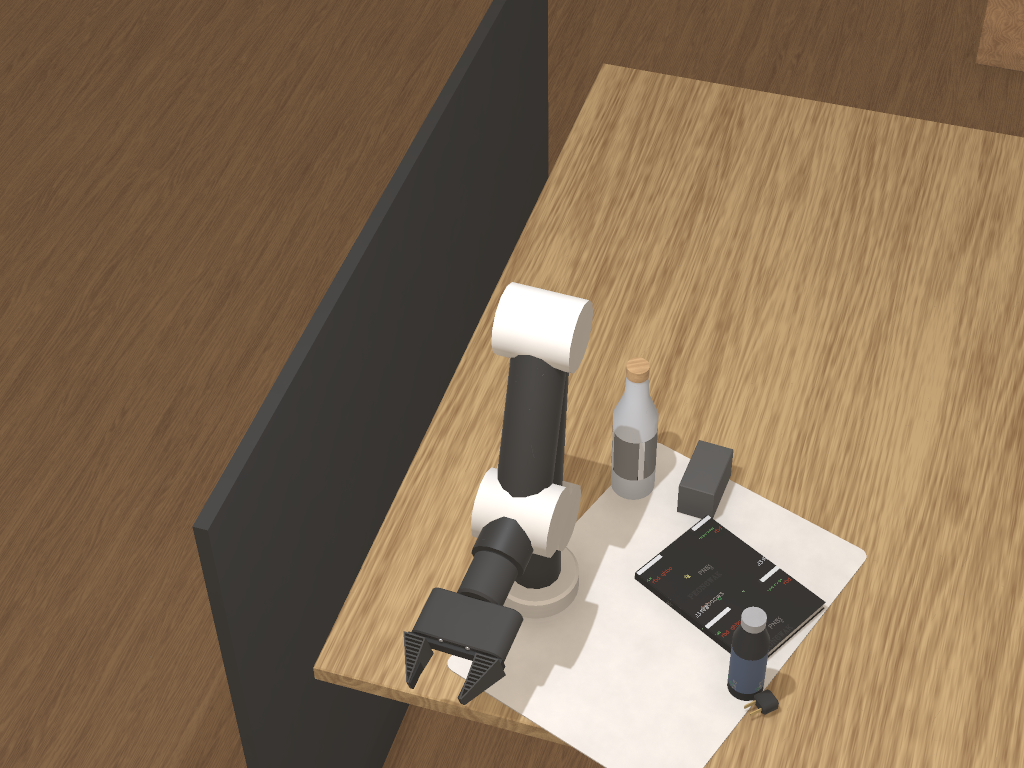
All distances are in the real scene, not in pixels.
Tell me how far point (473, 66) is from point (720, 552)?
877 millimetres

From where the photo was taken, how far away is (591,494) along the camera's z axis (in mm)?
2493

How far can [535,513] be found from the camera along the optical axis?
2.095m

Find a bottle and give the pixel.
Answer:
(749,655)

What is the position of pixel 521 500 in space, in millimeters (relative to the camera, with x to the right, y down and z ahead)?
(11, 135, 2103)

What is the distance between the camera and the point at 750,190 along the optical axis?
9.624 ft

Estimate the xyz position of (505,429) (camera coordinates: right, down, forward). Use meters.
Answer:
(-0.008, 0.053, 2.104)

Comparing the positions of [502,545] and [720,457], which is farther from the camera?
[720,457]

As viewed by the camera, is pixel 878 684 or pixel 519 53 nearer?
pixel 878 684

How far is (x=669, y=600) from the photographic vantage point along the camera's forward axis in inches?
92.45

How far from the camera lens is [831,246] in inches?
111.67

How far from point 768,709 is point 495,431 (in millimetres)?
589

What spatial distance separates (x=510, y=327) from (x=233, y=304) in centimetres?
202.1

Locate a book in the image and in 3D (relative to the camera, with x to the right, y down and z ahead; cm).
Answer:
(726,585), at (27.9, 26.2, 236.1)

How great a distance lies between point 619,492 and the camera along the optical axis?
2482 millimetres

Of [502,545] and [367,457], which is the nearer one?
[502,545]

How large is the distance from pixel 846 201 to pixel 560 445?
3.109 ft

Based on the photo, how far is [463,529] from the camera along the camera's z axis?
2.455 meters

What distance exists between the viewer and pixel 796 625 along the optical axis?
91.13 inches
